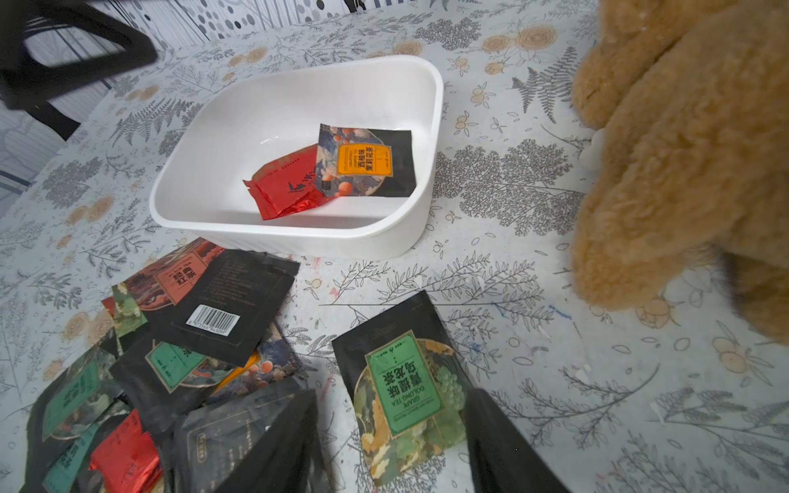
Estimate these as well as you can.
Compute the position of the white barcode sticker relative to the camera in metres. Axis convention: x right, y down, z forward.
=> (-0.138, 0.052, 0.211)
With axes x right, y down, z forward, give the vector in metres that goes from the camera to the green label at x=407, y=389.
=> (0.011, 0.086, 0.179)
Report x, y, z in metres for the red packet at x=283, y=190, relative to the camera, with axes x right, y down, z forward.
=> (-0.099, -0.048, 0.256)
